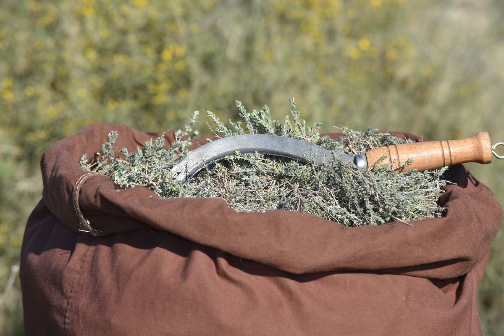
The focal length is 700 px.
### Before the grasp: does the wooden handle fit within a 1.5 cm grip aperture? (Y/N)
N

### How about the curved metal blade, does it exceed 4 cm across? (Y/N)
N

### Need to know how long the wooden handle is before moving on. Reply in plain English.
It measures roughly 13.3 cm.

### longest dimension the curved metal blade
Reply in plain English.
Roughly 20.3 cm.

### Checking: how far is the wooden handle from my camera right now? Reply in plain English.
It's roughly 74.8 cm from the lens.

